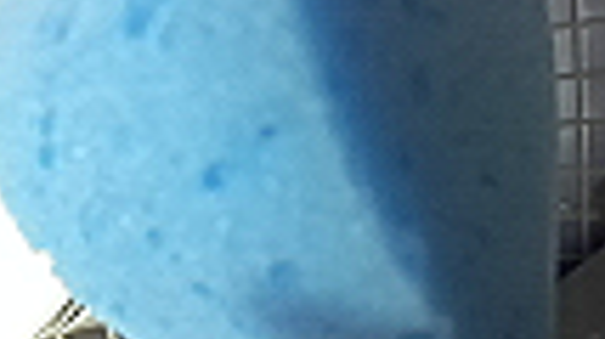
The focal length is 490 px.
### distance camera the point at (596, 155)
52.6cm

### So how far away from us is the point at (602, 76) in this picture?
50.2cm

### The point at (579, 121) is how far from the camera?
52.6cm

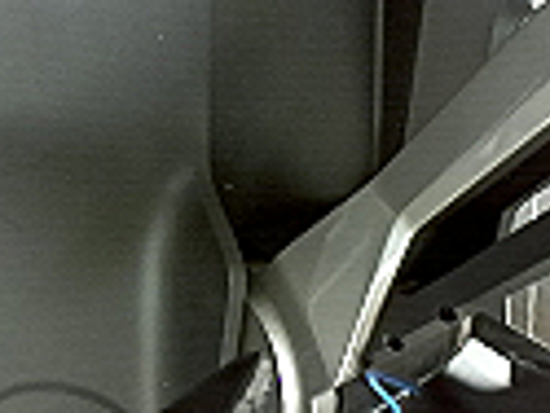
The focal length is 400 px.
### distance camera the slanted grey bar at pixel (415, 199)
17.1cm

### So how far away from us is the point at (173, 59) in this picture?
21.0cm

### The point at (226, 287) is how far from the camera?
21.7cm

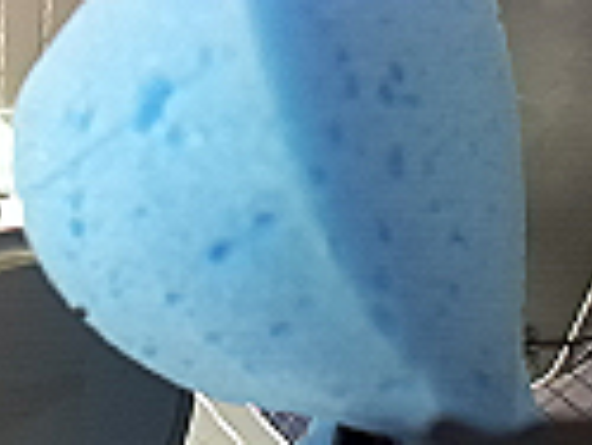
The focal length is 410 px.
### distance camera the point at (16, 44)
82.5cm

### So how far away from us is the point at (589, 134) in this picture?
36.6cm

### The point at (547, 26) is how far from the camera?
37.3cm

